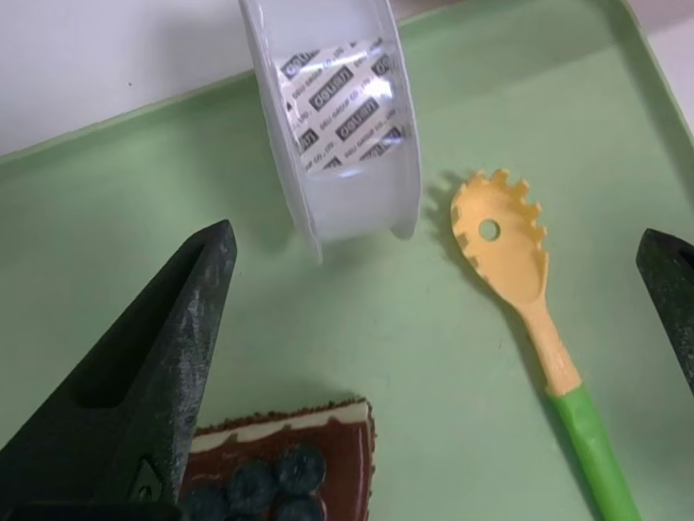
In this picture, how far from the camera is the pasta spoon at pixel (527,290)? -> The range from the camera to the pasta spoon at pixel (527,290) is 228 millimeters.
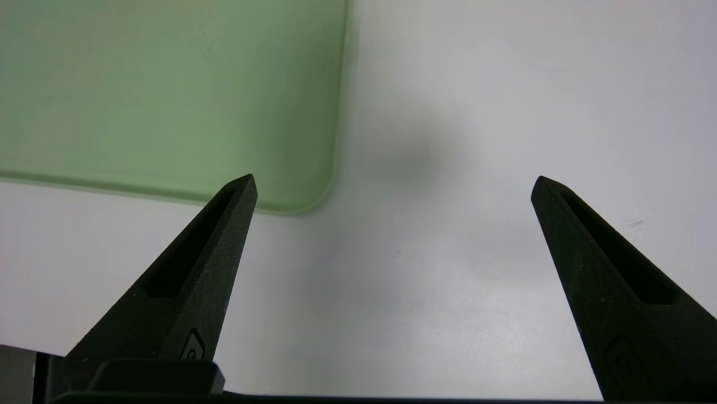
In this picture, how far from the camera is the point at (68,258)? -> The range from the camera to the point at (68,258) is 297 millimeters.
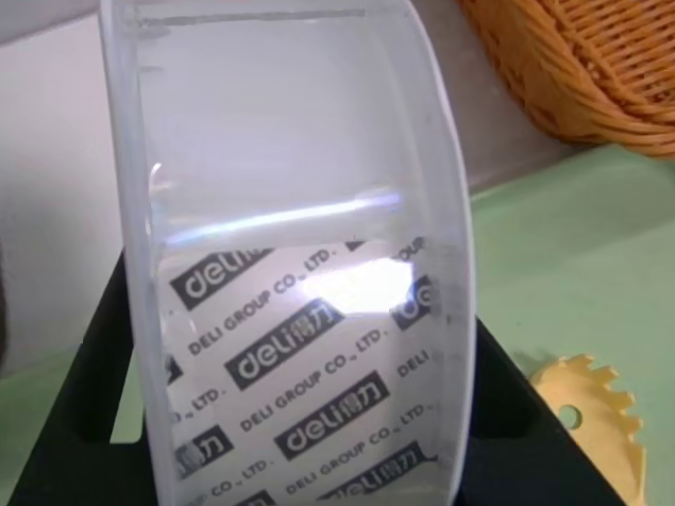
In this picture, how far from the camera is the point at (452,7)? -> The range from the camera to the point at (452,7) is 362 millimeters.
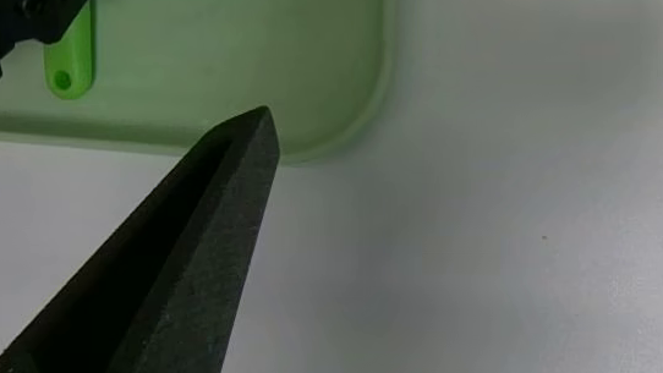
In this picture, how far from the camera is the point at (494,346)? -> The range from the camera to the point at (494,346) is 246 millimeters.
